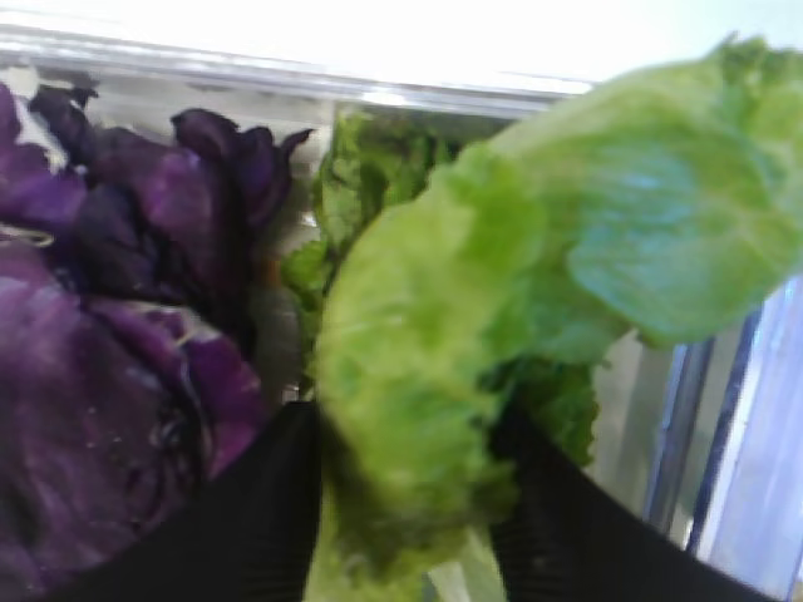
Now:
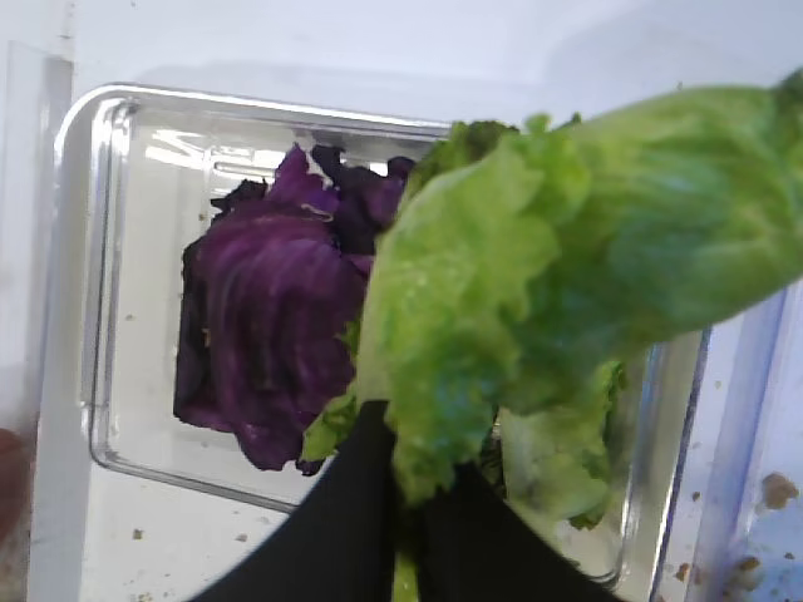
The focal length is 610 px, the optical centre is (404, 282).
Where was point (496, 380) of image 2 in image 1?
moved
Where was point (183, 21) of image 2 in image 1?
out of view
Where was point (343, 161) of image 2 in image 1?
[92, 115]
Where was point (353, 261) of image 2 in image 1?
[108, 315]
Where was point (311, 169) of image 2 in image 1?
[26, 135]
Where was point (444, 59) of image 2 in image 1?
out of view
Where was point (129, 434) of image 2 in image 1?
out of view
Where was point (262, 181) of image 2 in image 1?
out of view
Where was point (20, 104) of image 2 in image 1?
out of view
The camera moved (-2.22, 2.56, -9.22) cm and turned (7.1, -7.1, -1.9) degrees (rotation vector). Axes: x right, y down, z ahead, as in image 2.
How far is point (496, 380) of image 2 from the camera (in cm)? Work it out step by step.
Match in image 1: it moved, so can't triangulate
Estimated depth ≈ 8.4 cm
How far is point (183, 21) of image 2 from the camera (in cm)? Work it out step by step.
Match in image 1: out of view, so can't triangulate
Estimated depth ≈ 26.0 cm
